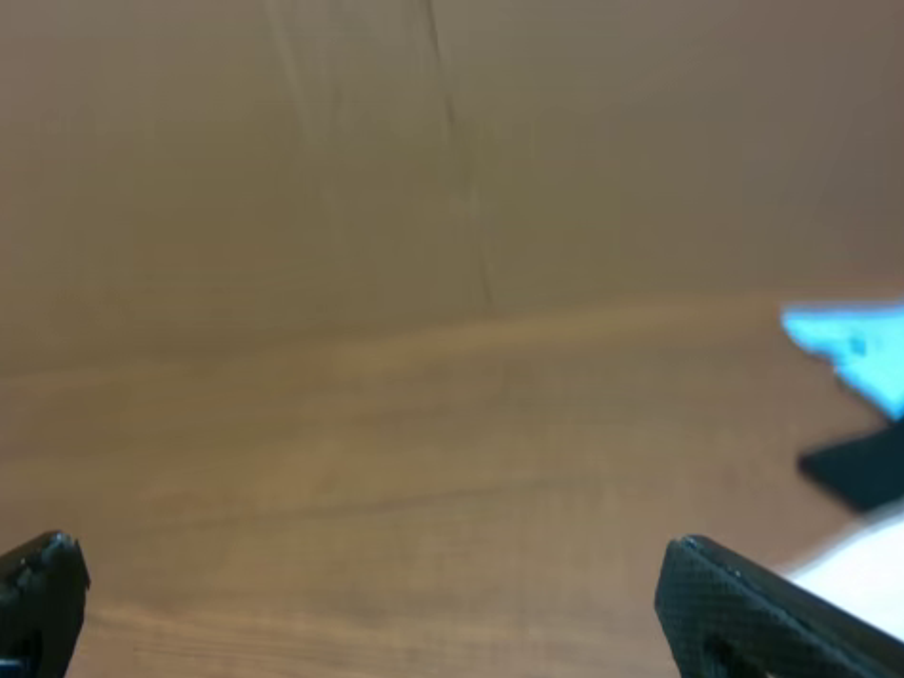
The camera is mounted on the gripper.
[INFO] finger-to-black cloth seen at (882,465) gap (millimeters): 372
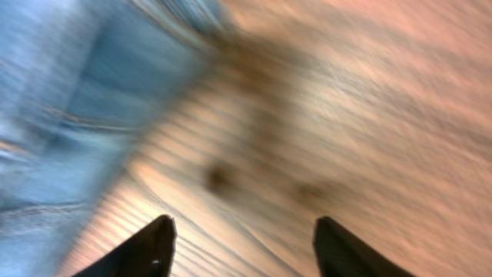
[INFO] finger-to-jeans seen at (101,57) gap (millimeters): 100
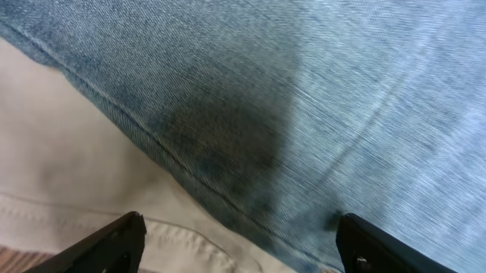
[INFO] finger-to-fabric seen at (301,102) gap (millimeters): 52
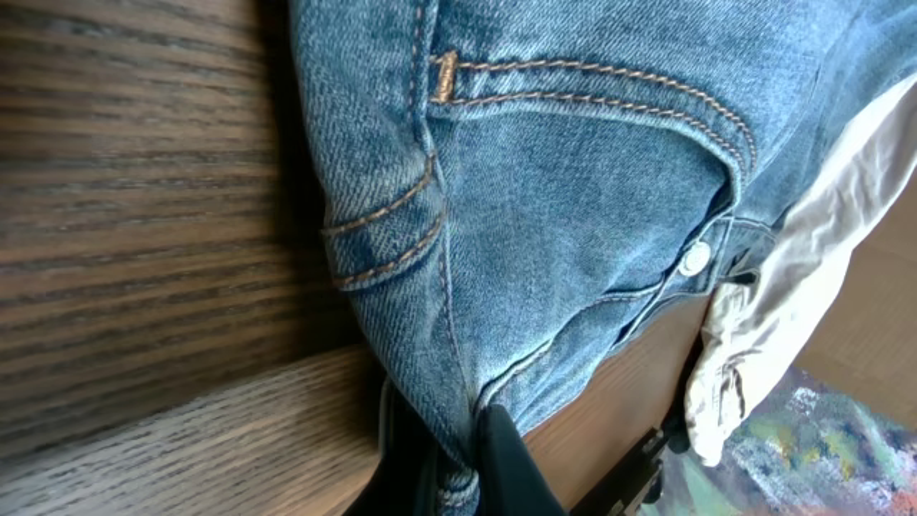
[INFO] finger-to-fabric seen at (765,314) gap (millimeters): 416
